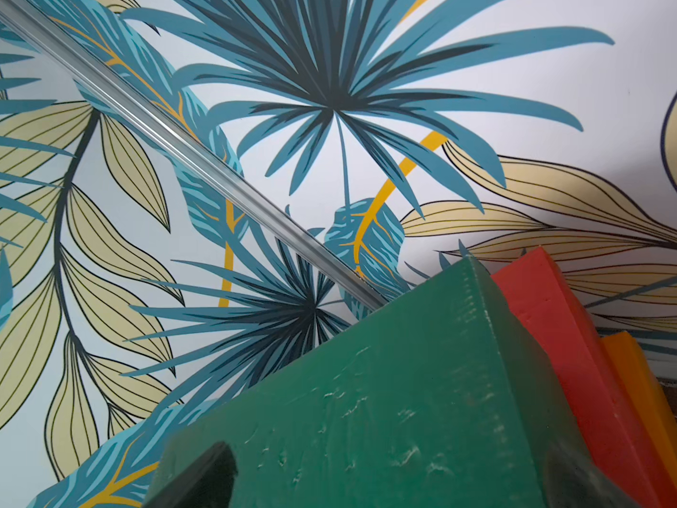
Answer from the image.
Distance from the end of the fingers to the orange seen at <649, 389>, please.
316 millimetres
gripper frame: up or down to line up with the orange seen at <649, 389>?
down
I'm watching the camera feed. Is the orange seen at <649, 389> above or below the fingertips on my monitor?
above
